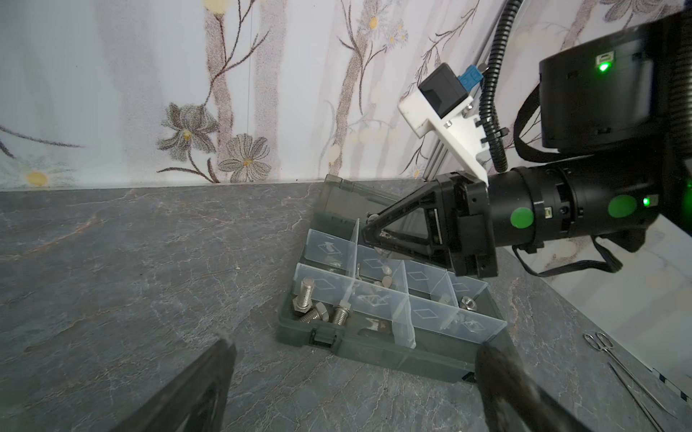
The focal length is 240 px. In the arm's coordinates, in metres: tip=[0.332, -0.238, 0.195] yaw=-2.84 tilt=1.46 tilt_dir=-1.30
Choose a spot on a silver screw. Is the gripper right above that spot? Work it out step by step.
Silver screw: at (318, 312)
Spot straight below the gripper: below the picture
Gap right in the picture ~ 0.007 m
Gap up in the picture ~ 0.124 m
Picture right, in the arm's axes = (cos(yaw), sin(yaw)) = (cos(-2.84), sin(-2.84)) = (-0.955, -0.297)
Picture up, in the arm's axes = (-sin(yaw), cos(yaw)) = (0.297, -0.955)
Move = gap right * picture right + gap up * picture up = 0.007 * (-0.955, -0.297) + 0.124 * (0.297, -0.955) = (0.030, -0.120) m
Goal = tip + move = (0.332, -0.238) + (0.030, -0.120) = (0.362, -0.358) m
Length of the move = sqrt(0.030**2 + (-0.120)**2) = 0.124 m
Lined up (within 0.02 m)? 0.124 >= 0.02, so no
